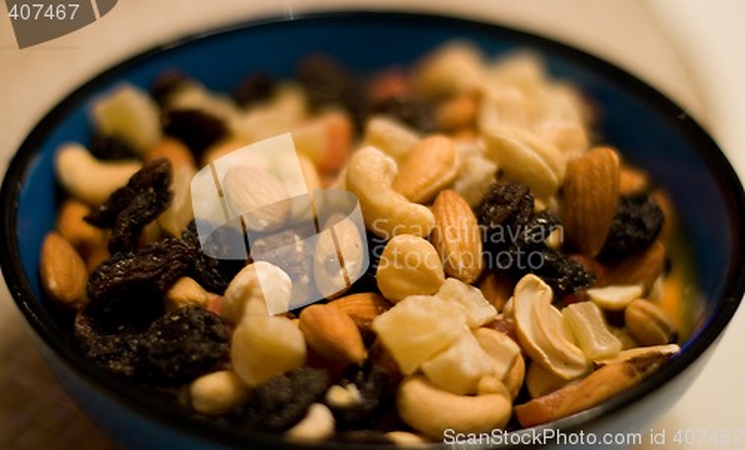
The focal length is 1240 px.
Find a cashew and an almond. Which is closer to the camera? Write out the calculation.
Cashew: pixel (450, 409), depth ~ 23.1 cm
Almond: pixel (590, 198), depth ~ 27.2 cm
Compare the depths: 23.1 < 27.2
Answer: cashew
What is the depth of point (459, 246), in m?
0.255
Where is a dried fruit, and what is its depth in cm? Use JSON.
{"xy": [136, 283], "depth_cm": 25.1}
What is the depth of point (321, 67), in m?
0.347
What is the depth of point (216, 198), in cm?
26.7
